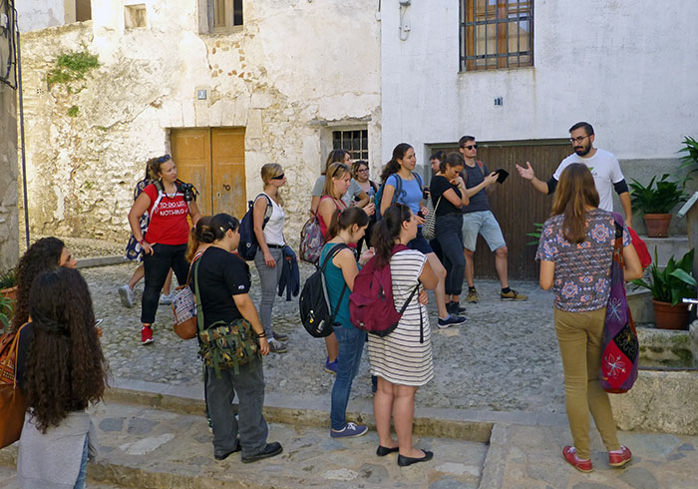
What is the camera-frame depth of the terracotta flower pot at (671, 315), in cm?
526.2
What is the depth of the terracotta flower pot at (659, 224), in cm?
840.6
